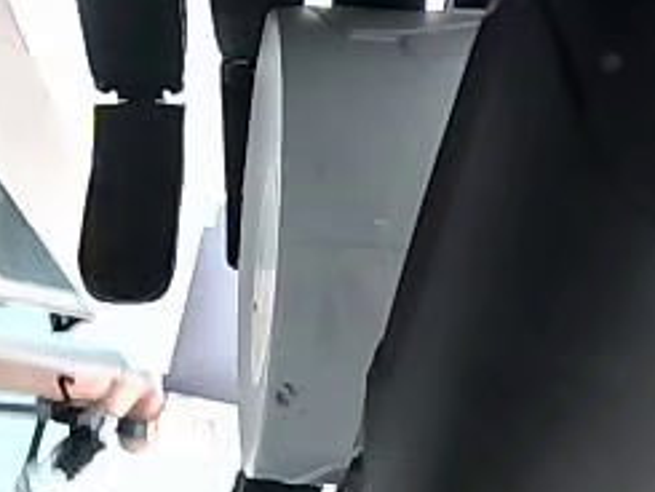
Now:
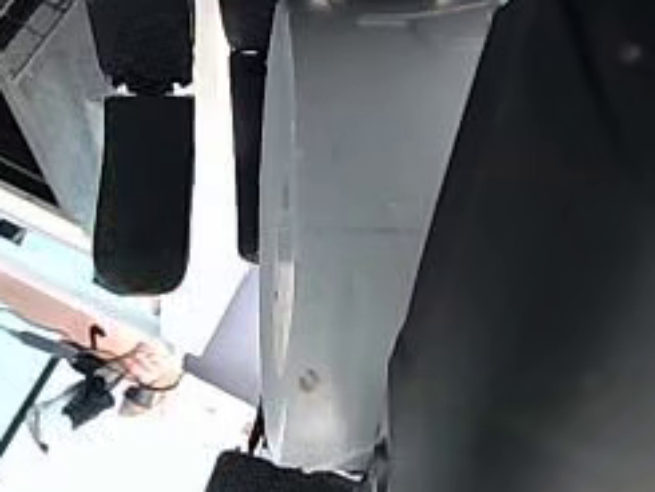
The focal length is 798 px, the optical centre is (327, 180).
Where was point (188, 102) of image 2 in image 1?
moved
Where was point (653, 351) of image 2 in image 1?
on the gripper
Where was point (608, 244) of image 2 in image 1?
on the gripper
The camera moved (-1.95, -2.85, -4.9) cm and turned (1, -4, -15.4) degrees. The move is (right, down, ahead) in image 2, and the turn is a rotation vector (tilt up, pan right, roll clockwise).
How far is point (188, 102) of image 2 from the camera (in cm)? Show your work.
Same point in image 1: it moved, so can't triangulate
Depth by eye ≈ 15.4 cm
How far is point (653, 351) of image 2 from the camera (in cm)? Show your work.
Same point in image 1: it moves with the camera, so can't triangulate
Depth by eye ≈ 5.1 cm
